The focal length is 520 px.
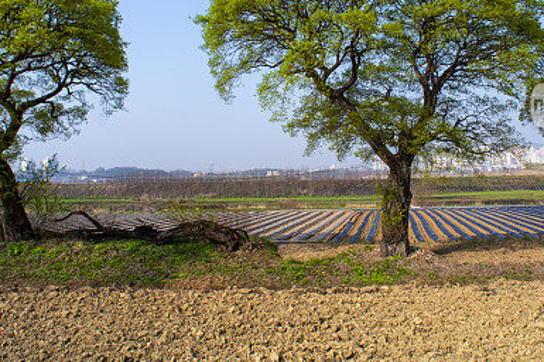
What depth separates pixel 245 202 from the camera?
5219 cm

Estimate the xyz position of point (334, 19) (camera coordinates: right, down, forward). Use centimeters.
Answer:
(160, -418, 1276)

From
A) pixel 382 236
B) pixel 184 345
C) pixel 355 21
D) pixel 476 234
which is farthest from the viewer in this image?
pixel 476 234

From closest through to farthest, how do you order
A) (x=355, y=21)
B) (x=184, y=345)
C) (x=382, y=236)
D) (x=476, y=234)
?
(x=184, y=345) < (x=355, y=21) < (x=382, y=236) < (x=476, y=234)

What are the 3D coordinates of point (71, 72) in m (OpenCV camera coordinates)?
(-5.96, -3.26, 15.11)

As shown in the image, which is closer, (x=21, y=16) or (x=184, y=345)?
(x=184, y=345)

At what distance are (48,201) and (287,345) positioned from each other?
1022 centimetres

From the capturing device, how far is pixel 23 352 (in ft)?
25.1

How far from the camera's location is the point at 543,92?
49.3 ft

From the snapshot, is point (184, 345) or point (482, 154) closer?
point (184, 345)

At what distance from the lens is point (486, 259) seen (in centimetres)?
1458

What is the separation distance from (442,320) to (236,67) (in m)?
9.14

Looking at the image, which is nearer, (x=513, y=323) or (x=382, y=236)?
(x=513, y=323)

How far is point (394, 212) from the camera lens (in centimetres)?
1412

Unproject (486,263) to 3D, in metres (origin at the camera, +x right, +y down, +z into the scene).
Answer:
(5.56, 2.05, 13.73)

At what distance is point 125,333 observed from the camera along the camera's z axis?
335 inches

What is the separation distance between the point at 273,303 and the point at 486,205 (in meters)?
37.3

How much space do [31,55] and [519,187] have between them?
2973 inches

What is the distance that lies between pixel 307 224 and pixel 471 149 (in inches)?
585

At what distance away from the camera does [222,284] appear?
12.1 metres

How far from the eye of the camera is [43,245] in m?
14.4

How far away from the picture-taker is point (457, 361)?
7.14m

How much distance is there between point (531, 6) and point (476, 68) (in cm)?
216
